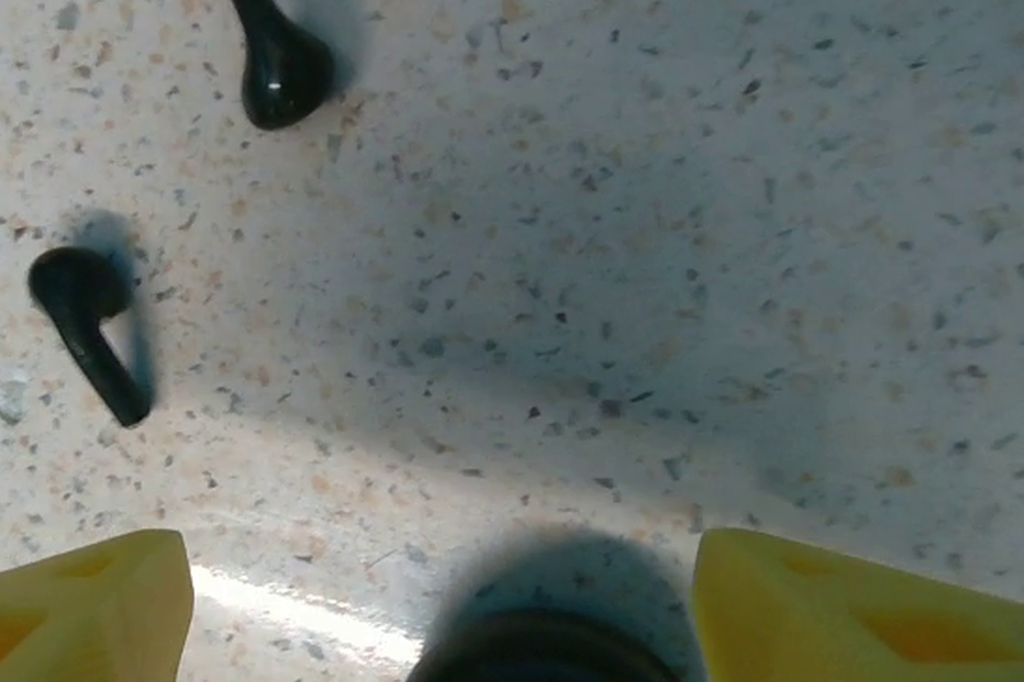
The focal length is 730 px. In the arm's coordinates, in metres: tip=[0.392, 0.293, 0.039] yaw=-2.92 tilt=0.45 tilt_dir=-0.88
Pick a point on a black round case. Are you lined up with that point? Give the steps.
Black round case: pixel (548, 679)
Spot straight below the gripper: (473, 498)
Gap right in the image ~ 0.013 m
Gap up in the image ~ -0.021 m
Image right, in the arm's axes = (cos(yaw), sin(yaw)) = (cos(-2.92), sin(-2.92)) = (-0.976, -0.220)
Image up, in the arm's axes = (-sin(yaw), cos(yaw)) = (0.220, -0.976)
Move = gap right * image right + gap up * image up = 0.013 * (-0.976, -0.220) + (-0.021) * (0.220, -0.976) = (-0.017, 0.018) m
New position = tip + move = (0.392, 0.293) + (-0.017, 0.018) = (0.375, 0.311) m
Length of the move = sqrt((-0.017)**2 + 0.018**2) = 0.025 m
Lined up (within 0.02 m)? 0.025 >= 0.02, so no
